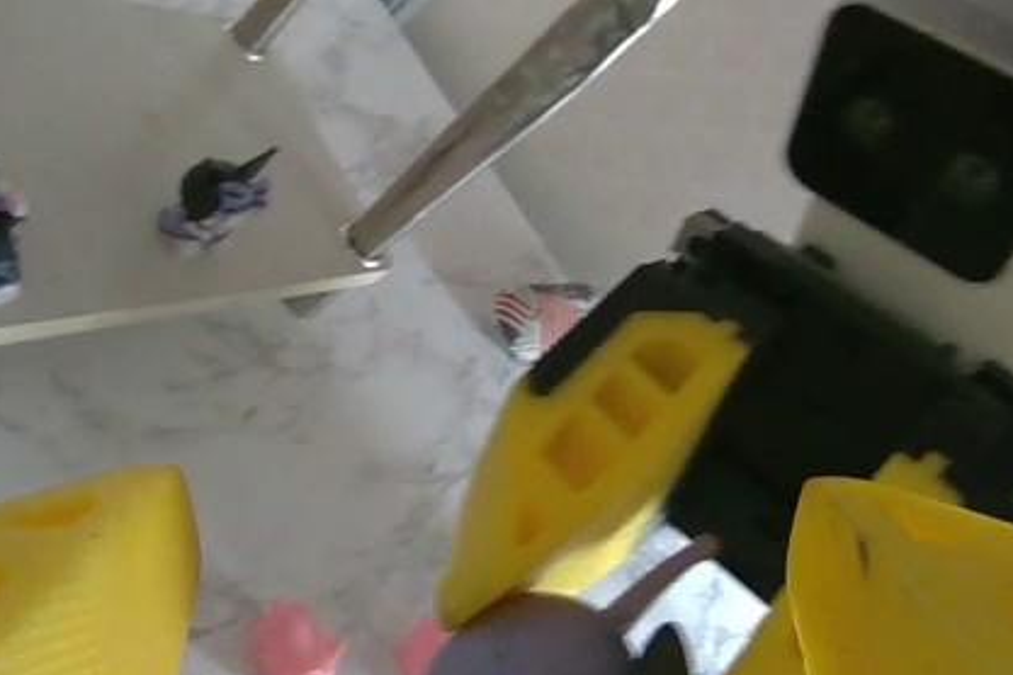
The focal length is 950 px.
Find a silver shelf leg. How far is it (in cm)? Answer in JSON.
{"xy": [618, 10], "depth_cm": 46.5}
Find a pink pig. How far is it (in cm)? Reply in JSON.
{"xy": [300, 654], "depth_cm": 42.6}
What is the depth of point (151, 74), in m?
0.528
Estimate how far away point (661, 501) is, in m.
0.168
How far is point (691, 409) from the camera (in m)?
0.159
